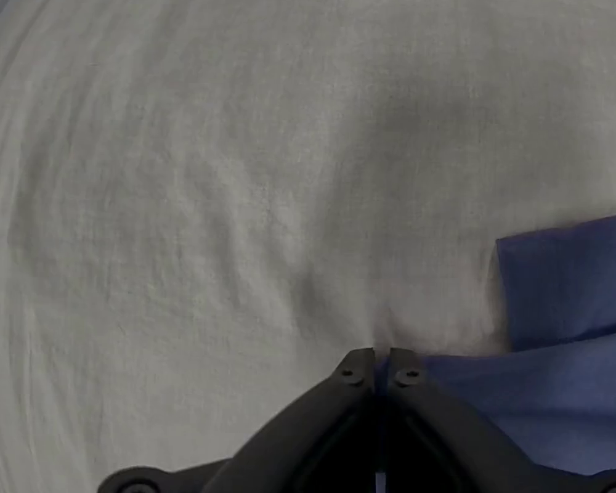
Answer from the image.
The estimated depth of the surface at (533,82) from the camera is 4.2 inches.
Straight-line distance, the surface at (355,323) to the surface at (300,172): 2.3 inches.
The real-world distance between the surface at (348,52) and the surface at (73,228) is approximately 6.8 inches.
